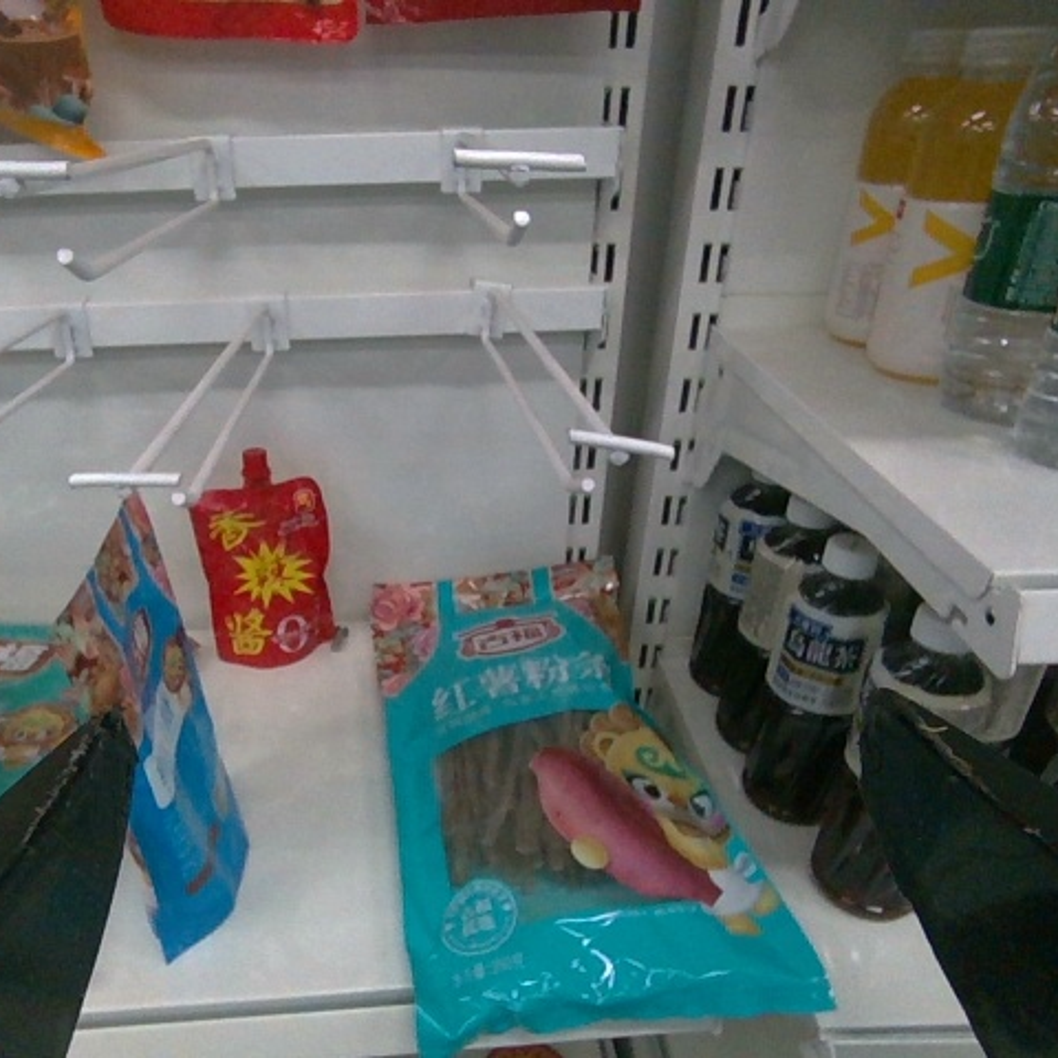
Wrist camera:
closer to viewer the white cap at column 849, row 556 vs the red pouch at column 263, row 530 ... the white cap
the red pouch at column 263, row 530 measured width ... 3.7 inches
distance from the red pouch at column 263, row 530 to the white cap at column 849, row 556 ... 15.4 inches
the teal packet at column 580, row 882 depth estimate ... 18.1 inches
